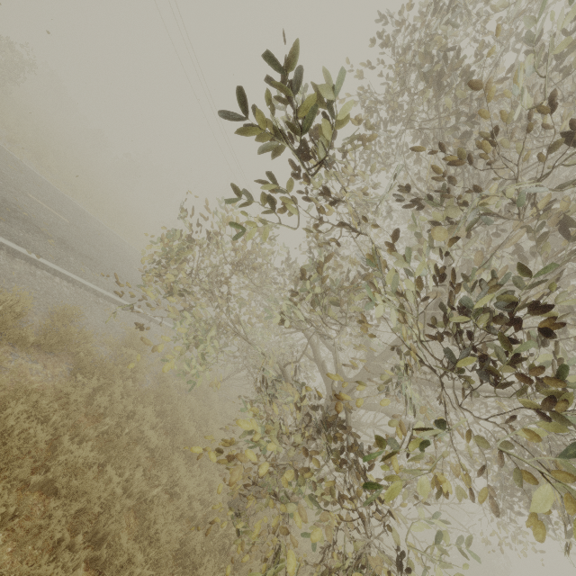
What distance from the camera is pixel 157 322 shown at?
11805 millimetres

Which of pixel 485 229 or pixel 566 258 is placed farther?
pixel 485 229

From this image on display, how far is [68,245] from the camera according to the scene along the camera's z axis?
30.8 ft

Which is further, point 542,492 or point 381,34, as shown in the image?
point 381,34

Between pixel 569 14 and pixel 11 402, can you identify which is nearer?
pixel 569 14

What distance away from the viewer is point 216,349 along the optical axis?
770 centimetres

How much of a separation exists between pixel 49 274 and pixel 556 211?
1011 cm

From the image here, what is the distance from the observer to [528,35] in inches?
70.9

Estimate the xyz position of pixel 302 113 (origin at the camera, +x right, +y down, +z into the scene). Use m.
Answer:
(0.09, -1.07, 1.78)

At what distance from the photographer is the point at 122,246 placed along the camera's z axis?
15039 mm

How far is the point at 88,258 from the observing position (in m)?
9.99

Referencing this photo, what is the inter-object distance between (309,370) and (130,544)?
21.8 ft

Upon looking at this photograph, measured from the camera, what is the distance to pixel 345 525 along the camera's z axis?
3.32m

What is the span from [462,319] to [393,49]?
16.3ft

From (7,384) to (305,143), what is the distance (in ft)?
19.2

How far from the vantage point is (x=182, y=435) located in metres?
7.32

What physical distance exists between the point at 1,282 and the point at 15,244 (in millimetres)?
1609

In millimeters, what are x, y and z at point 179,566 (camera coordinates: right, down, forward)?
(-1862, 4783, 4945)

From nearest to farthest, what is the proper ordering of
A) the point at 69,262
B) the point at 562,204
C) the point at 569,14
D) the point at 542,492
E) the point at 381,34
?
the point at 542,492, the point at 569,14, the point at 562,204, the point at 381,34, the point at 69,262

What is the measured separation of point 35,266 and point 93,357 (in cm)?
304

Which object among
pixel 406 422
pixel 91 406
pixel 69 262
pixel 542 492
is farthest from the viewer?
pixel 69 262

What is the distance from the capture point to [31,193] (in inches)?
382

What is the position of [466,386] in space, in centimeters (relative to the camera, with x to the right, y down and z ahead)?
(135, 75, 218)
